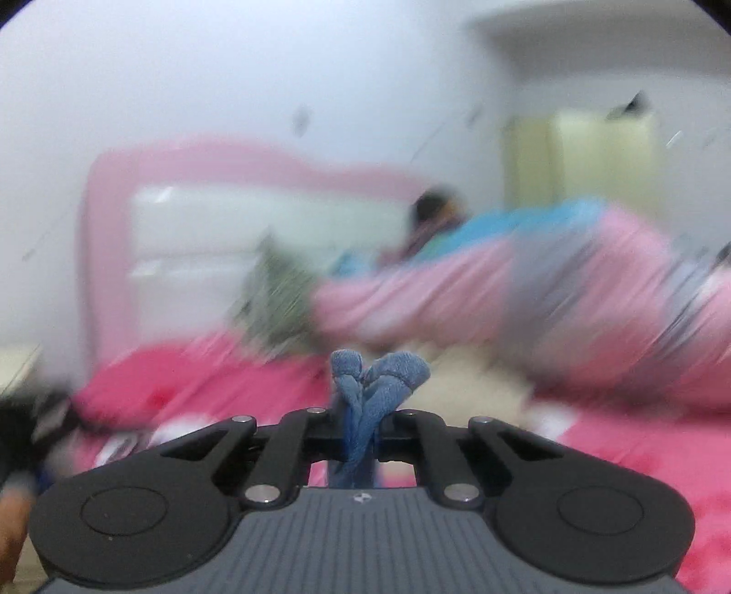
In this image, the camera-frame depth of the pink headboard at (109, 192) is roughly 0.607m.
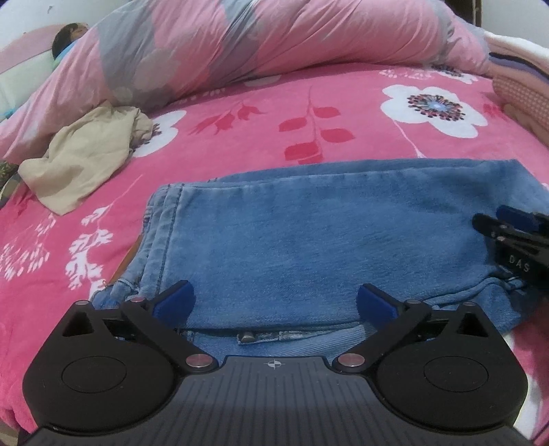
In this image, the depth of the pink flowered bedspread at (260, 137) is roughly 0.361m.
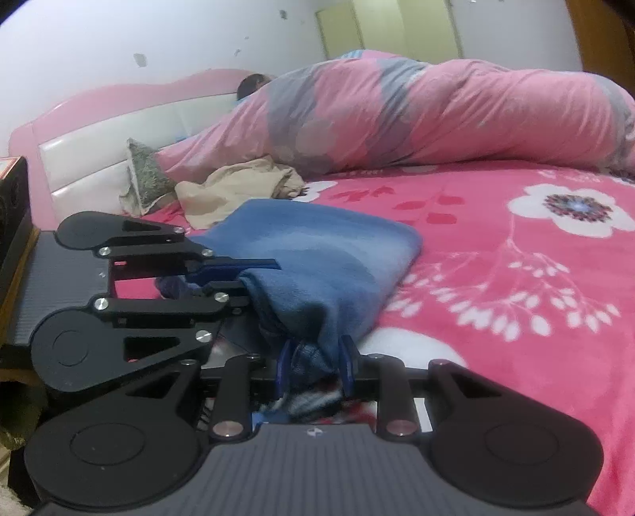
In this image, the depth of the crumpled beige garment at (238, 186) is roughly 0.625m.
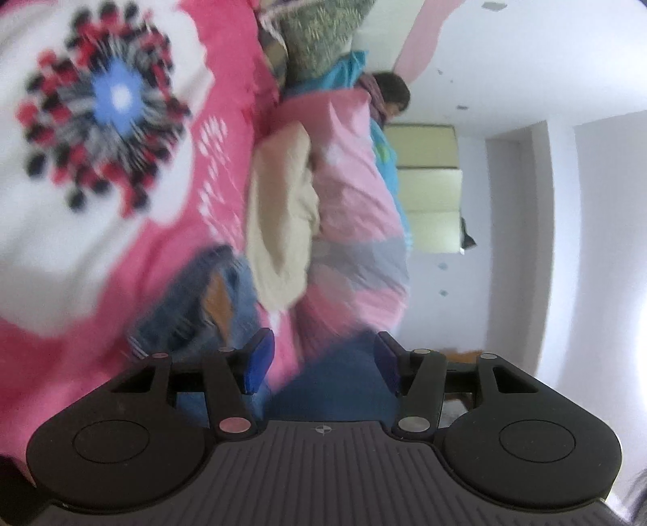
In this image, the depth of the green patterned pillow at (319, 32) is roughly 0.421m.
